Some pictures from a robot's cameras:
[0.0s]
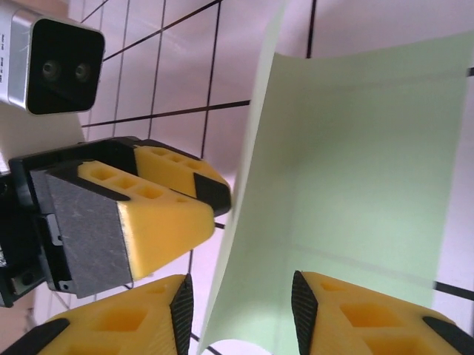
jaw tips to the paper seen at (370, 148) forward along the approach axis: 8 centimeters
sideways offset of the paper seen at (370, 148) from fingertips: right: 7 centimeters
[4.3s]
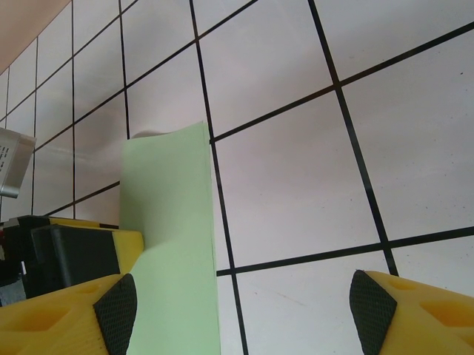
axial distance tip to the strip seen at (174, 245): 12 centimeters
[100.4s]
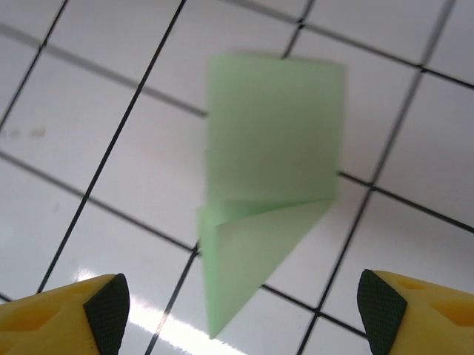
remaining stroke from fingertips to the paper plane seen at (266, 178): 13 centimeters
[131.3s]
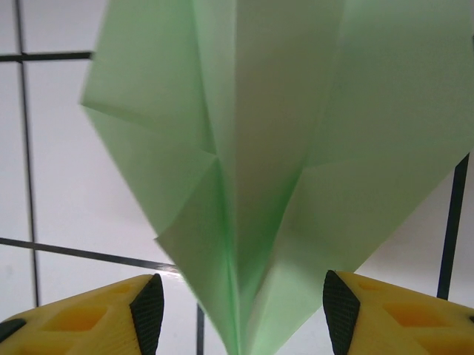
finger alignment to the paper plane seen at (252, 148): right: 0 centimeters, then up: 3 centimeters
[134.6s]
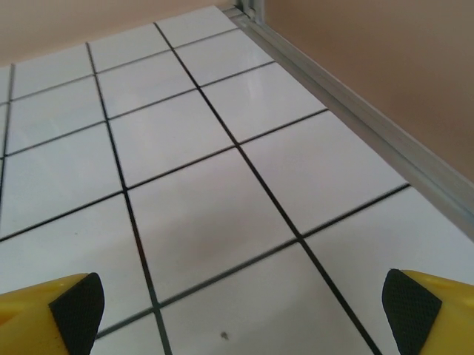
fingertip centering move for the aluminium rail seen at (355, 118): right: 10 centimeters, then up: 1 centimeter
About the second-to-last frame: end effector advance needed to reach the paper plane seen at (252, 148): 4 centimeters
